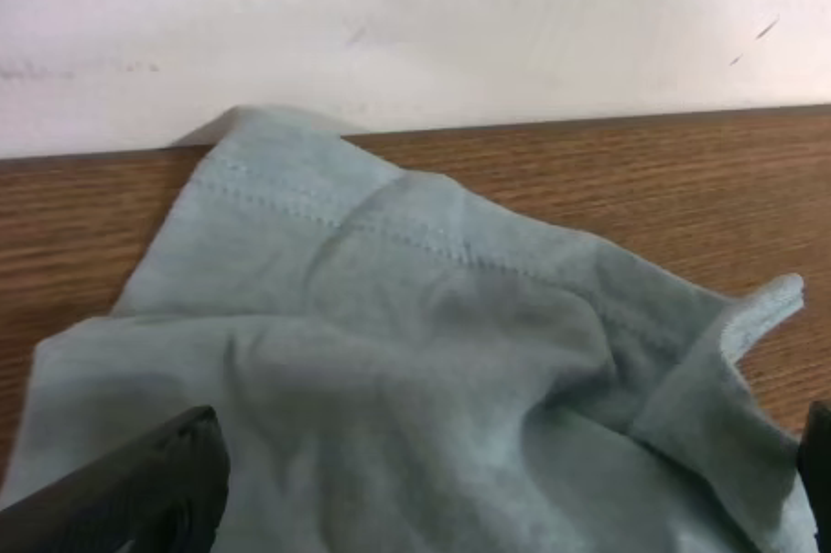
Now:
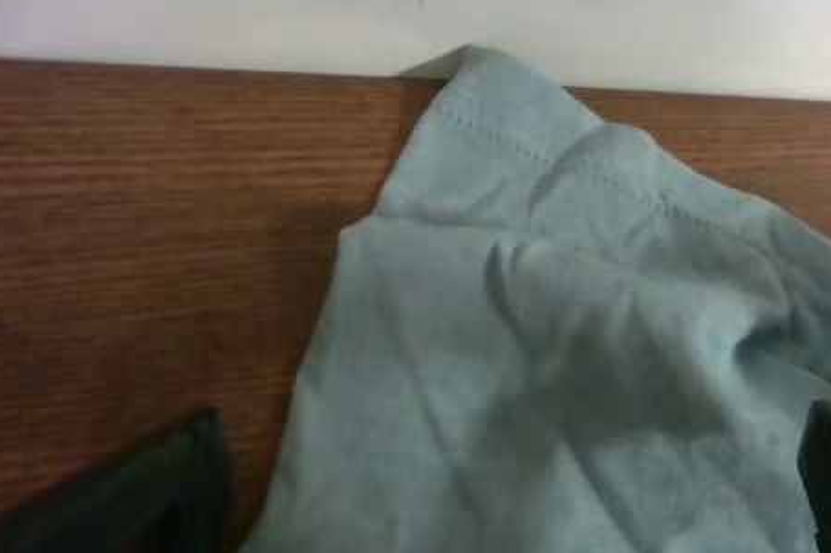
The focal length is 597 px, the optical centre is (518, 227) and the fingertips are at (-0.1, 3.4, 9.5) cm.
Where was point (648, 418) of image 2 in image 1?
[406, 517]
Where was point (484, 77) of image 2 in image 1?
[247, 142]
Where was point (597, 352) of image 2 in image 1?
[346, 446]
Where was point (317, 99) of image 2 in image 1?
[61, 185]
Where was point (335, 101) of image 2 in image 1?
[84, 185]
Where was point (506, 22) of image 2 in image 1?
[283, 74]
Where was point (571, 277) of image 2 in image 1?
[312, 364]
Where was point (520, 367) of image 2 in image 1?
[270, 468]
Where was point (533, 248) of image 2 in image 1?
[279, 333]
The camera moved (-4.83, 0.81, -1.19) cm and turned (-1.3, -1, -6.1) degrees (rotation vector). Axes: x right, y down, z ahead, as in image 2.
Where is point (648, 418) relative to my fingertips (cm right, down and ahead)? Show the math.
Match in image 1: (406, 517)
Lens distortion: small
With the camera's turn undone = (406, 517) rotated by (1.3, 1, 6.1) degrees = (389, 487)
Shift in x = 389 - 648 = -259 px
Pixels from centre = 389 - 518 = -129 px
Depth = (focal length × move right - pixels from centre × move ahead) / shift = (597 × (-4.83) - (-129) × (-1.19)) / (-259) = (-2883.51 - 153.51) / (-259) = -3037.02 / (-259) = 11.7 cm
Right of the camera = (x - centre x) × depth / focal length = (648 - 518) × 11.7 / 597 = 2.5 cm
Down from the camera = (y - centre y) × depth / focal length = (418 - 227) × 11.7 / 597 = 3.7 cm
Offset = (right, down, depth) - fingertips = (2.5, 3.7, 11.7) - (-0.1, 3.4, 9.5) = (2.6, 0.3, 2.2) cm
Would the fingertips close on that exact spot? no
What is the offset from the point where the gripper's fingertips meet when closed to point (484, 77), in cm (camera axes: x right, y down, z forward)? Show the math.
Match in image 1: (247, 142)
Lens distortion: small
With the camera's turn undone = (247, 142) rotated by (1.3, 1, 6.1) degrees = (270, 101)
Shift in x = 270 - 484 = -214 px
Pixels from centre = 270 - 518 = -248 px
Depth = (focal length × move right - pixels from centre × move ahead) / shift = (597 × (-4.83) - (-248) × (-1.19)) / (-214) = (-2883.51 - 295.12) / (-214) = -3178.63 / (-214) = 14.9 cm
Right of the camera = (x - centre x) × depth / focal length = (484 - 518) × 14.9 / 597 = -0.8 cm
Down from the camera = (y - centre y) × depth / focal length = (77 - 227) × 14.9 / 597 = -3.7 cm
Offset = (right, down, depth) - fingertips = (-0.8, -3.7, 14.9) - (-0.1, 3.4, 9.5) = (-0.7, -7.1, 5.4) cm
Would the fingertips close on that exact spot? no
